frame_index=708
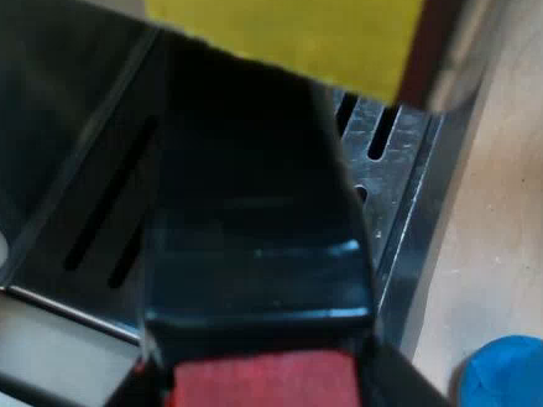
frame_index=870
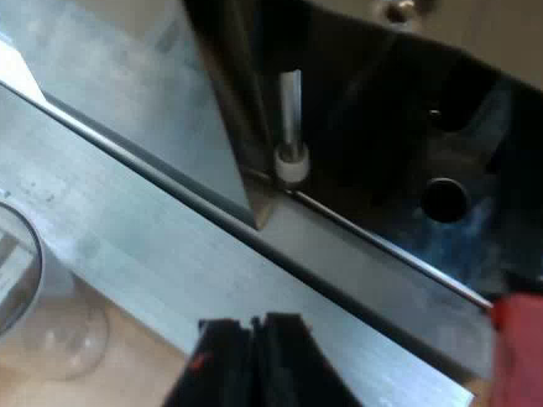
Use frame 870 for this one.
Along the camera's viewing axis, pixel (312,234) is 308 mm out.
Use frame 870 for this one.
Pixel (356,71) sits 322 mm from the camera.
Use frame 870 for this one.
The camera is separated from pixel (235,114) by 240 mm.
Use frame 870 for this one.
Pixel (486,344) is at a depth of 290 mm.
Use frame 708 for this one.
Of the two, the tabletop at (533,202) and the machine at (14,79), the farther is the tabletop.
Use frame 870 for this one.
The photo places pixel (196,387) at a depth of 92 mm.
